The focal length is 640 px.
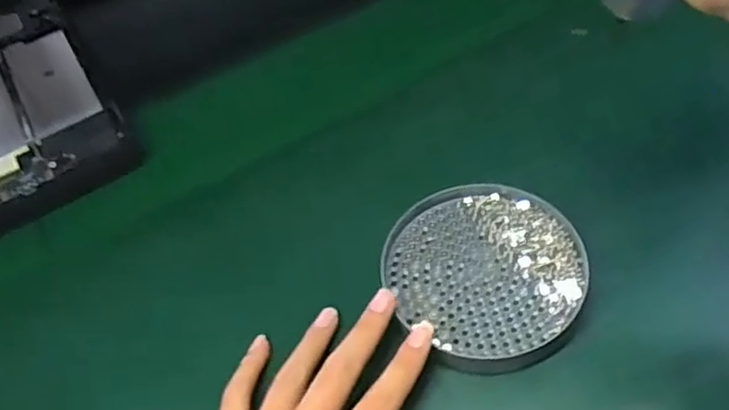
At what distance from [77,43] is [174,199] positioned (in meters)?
0.178

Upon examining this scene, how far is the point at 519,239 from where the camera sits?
0.382 m

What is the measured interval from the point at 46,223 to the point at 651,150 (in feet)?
1.347

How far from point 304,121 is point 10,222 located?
0.736ft

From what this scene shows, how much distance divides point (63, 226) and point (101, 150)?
0.061 meters

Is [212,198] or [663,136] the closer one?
[663,136]

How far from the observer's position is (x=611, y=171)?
412 millimetres

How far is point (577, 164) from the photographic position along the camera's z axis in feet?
1.406

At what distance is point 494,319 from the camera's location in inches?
14.05

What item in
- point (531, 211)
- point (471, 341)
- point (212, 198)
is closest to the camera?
point (471, 341)

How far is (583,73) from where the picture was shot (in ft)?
1.463

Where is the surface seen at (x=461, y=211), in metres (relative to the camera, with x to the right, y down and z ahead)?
(0.060, 0.004, 0.400)

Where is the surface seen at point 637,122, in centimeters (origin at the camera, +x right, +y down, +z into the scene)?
(17.4, -5.3, 41.2)

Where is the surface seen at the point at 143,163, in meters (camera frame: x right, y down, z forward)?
(-0.167, -0.031, 0.486)

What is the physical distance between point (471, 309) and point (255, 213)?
208 mm

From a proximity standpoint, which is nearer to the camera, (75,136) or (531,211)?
(531,211)

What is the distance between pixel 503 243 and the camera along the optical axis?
0.383 m

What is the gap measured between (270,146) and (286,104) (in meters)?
0.038

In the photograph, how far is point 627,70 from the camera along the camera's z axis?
0.424m

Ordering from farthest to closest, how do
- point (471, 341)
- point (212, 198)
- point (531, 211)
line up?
point (212, 198)
point (531, 211)
point (471, 341)

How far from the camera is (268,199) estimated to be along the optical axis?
50.3 cm

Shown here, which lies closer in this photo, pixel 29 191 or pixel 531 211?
pixel 531 211

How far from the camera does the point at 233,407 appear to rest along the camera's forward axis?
334mm
